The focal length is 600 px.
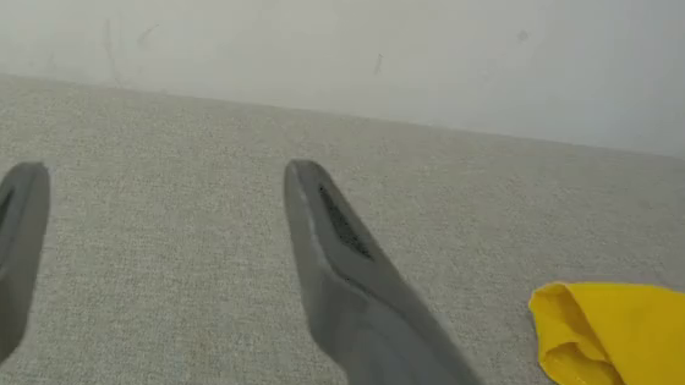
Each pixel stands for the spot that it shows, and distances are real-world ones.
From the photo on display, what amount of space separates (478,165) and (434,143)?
35 mm

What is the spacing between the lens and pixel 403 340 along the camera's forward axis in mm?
77

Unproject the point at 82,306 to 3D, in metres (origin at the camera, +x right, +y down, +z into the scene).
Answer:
(-0.107, 0.049, 0.236)

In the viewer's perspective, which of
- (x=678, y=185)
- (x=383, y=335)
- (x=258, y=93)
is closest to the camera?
(x=383, y=335)

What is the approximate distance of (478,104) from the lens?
651mm

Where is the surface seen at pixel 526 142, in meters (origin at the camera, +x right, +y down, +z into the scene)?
(0.133, -0.039, 0.486)

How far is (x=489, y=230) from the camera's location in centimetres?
35.8

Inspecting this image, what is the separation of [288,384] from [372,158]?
198mm

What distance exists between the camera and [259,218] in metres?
0.314

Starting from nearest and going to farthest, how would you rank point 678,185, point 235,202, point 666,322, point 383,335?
point 383,335, point 666,322, point 235,202, point 678,185

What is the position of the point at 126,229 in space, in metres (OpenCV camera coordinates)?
(-0.104, 0.019, 0.281)

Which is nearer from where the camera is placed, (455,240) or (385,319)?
(385,319)

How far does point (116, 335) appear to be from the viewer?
230 millimetres

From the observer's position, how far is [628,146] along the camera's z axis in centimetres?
70.1

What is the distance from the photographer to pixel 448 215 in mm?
361

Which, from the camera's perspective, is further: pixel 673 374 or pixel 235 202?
pixel 235 202

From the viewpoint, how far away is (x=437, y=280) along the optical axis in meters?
0.309

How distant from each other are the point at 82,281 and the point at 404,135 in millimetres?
267

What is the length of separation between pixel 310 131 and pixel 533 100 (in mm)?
319

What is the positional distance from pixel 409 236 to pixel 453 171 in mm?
96

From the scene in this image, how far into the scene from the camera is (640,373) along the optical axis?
0.876 feet

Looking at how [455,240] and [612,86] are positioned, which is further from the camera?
[612,86]
